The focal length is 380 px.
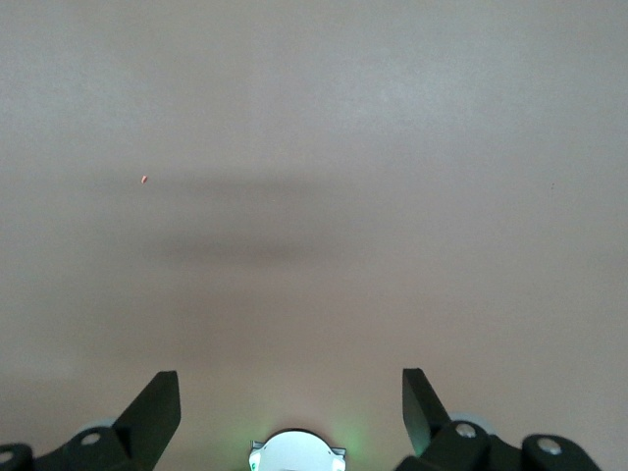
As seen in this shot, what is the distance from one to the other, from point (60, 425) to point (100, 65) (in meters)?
0.711

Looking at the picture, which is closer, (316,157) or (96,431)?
(96,431)

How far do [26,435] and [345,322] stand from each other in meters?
0.722

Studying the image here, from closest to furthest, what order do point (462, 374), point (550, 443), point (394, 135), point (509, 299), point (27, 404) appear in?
1. point (550, 443)
2. point (394, 135)
3. point (509, 299)
4. point (462, 374)
5. point (27, 404)

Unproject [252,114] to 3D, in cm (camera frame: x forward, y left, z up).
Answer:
(58.3, 9.8, 18.9)

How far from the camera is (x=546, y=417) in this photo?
0.699 metres

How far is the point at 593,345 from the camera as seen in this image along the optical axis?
653 mm

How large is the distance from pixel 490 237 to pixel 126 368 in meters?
0.706

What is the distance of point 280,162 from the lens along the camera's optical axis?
0.601m

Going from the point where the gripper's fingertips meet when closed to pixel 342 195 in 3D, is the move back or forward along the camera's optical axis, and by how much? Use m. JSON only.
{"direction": "forward", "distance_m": 0.445}

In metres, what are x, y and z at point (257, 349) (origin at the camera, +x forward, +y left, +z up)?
(0.697, 0.108, -0.207)

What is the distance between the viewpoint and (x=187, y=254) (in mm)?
654

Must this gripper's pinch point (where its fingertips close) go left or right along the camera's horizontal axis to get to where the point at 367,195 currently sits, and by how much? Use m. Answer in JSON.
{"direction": "right", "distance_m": 0.092}

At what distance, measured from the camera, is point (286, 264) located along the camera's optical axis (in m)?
0.647

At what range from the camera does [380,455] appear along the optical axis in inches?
29.42

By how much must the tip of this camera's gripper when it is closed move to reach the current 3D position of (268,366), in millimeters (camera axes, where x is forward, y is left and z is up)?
(542, 79, -181)

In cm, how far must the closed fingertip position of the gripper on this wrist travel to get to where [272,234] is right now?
47.9

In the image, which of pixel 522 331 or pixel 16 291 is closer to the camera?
pixel 522 331

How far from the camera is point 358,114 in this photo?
574mm

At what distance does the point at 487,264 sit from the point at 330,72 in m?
0.396

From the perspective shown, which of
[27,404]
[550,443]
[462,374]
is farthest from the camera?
[27,404]

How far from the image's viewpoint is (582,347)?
0.655 meters

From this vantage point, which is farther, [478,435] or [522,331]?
[522,331]

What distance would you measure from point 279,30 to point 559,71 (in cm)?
40.8

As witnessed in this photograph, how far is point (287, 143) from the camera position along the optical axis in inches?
23.32

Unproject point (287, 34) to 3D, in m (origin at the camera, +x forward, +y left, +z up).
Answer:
(0.549, 0.041, 0.294)

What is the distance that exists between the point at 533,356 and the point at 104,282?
0.776 metres
